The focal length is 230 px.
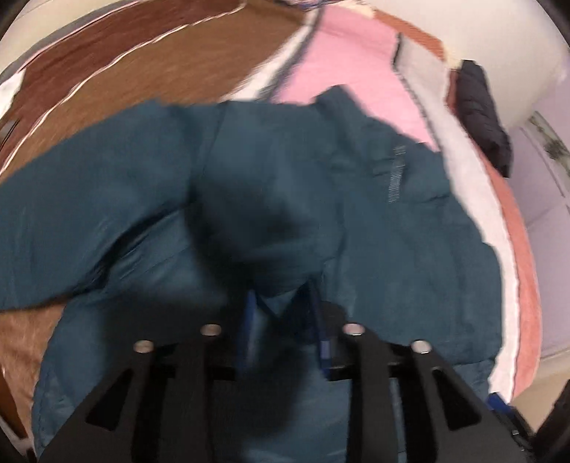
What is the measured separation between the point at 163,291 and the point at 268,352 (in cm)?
7.9

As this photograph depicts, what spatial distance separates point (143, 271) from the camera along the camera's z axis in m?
0.130

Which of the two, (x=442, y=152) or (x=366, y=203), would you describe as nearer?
(x=366, y=203)

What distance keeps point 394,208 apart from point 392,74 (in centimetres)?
70.9

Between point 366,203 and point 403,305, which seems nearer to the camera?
point 403,305

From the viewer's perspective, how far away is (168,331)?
0.118 meters

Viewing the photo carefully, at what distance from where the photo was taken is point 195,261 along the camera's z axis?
0.144m

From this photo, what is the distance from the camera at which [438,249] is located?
0.791 feet

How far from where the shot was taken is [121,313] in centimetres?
11.3

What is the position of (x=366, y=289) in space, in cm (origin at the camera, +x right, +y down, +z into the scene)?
(7.2, 5.1, 18.9)

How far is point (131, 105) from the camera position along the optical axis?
0.209 metres

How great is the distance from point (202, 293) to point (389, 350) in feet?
0.377

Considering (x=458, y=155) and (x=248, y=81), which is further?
(x=458, y=155)

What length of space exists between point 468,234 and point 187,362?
39.5 cm

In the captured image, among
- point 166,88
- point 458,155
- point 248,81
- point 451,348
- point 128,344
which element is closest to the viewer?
point 128,344

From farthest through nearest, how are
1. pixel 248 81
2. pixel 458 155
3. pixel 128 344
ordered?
1. pixel 458 155
2. pixel 248 81
3. pixel 128 344

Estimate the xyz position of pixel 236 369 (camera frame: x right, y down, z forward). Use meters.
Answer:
(-0.016, 0.045, 0.062)

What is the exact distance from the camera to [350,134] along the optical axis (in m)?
0.254

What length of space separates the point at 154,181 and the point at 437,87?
123.4cm

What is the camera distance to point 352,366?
64 millimetres

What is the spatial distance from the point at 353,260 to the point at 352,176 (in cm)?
9.8

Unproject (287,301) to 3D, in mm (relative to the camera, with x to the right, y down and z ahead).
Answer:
(1, 44, 139)

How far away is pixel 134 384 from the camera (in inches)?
1.73
